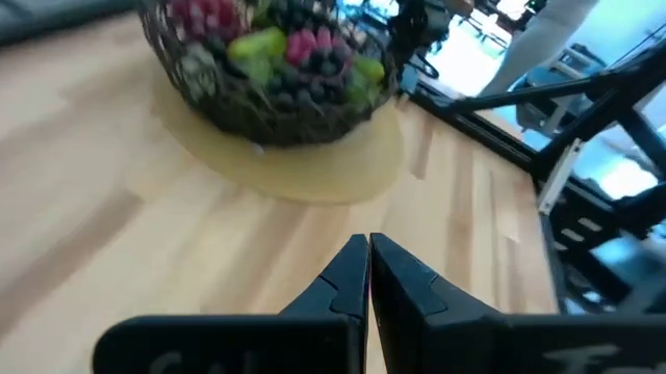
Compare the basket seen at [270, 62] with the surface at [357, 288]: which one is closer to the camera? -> The surface at [357, 288] is closer to the camera.
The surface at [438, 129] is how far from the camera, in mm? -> About 645mm.
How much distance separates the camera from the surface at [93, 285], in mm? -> I'd say 253mm.
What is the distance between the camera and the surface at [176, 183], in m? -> Maybe 0.337m.
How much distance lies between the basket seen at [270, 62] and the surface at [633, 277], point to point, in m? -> They're about 1.367m apart.
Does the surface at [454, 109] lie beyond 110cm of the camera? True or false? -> False.
